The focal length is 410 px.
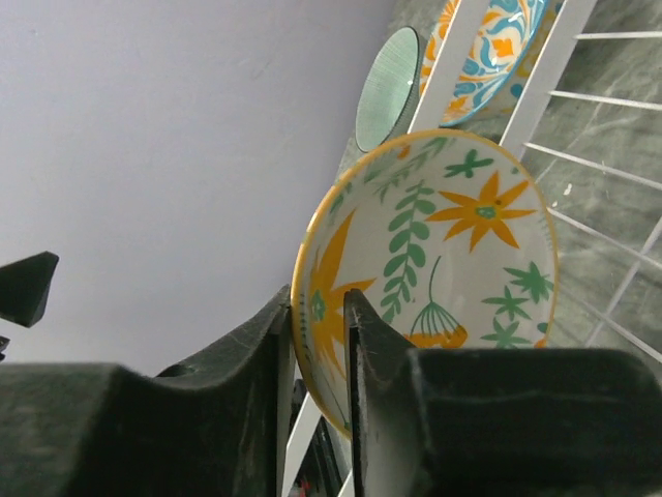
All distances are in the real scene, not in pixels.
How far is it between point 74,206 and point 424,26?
523mm

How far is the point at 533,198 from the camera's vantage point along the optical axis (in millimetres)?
162

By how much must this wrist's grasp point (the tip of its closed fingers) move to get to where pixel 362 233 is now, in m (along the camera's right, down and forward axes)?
(0.012, -0.021, 0.007)

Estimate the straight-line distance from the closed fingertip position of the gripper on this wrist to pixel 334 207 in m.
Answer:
0.032

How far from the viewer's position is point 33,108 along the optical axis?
514 mm

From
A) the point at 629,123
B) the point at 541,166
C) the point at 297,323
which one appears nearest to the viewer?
the point at 297,323

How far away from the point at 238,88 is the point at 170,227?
232 mm

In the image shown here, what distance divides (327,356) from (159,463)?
103 mm

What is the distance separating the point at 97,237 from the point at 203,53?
30.9 centimetres

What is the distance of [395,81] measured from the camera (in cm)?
39.7

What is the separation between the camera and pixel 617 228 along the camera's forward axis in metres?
0.204

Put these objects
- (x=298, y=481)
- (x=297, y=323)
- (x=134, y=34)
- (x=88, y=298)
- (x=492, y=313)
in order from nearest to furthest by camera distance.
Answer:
(x=297, y=323)
(x=492, y=313)
(x=298, y=481)
(x=134, y=34)
(x=88, y=298)

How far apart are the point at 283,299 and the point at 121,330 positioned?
66.0 centimetres

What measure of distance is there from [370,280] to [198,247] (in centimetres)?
53.8

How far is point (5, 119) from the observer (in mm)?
511

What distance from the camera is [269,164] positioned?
61.9 cm

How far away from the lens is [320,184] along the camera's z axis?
2.136 feet

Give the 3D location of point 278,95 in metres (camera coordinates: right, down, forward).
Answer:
(-0.086, -0.214, 0.581)

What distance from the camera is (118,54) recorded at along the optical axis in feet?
1.681

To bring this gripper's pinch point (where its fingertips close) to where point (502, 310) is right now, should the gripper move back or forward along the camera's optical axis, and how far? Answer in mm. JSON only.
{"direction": "forward", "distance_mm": 22}

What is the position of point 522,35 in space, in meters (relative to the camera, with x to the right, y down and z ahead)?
(0.129, -0.147, 0.283)

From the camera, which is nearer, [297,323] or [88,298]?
[297,323]

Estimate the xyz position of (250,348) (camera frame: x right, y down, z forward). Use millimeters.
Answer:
(-19, 22, 86)

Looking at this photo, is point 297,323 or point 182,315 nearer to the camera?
point 297,323

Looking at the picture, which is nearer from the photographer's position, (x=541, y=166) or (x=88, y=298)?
(x=541, y=166)

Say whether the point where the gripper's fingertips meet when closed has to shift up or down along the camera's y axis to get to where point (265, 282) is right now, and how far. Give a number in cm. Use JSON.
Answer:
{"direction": "down", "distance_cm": 4.6}

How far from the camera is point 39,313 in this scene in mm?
365
